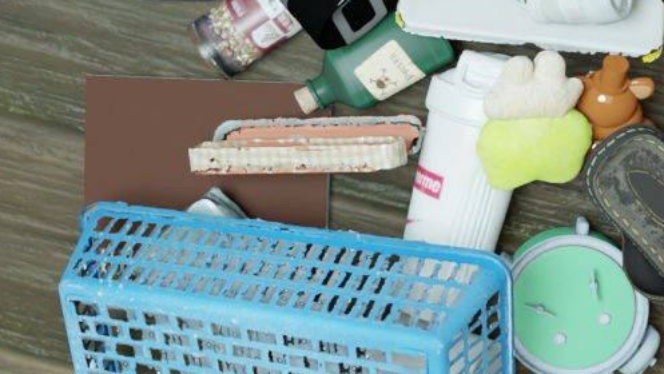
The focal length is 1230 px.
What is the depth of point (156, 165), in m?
1.040
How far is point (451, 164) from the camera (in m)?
0.955
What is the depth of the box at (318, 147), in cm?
98.0
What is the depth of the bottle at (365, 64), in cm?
100.8
